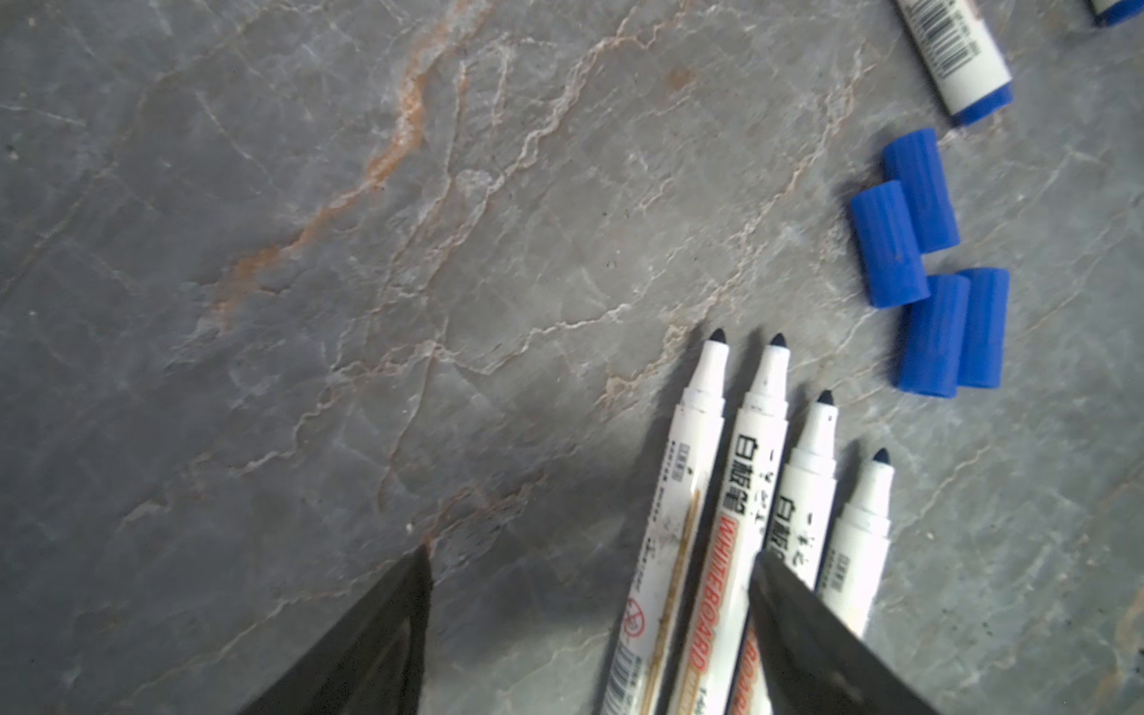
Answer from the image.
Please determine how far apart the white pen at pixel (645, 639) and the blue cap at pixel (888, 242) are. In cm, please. 12.8 cm
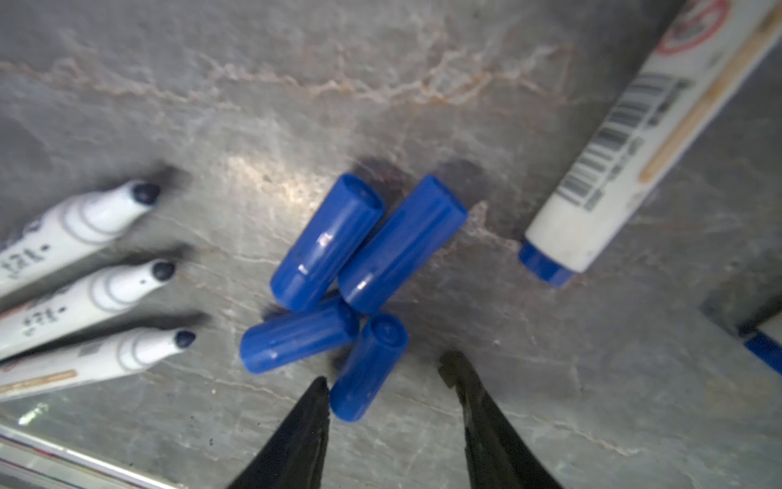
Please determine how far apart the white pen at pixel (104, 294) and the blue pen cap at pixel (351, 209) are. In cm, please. 7.7 cm
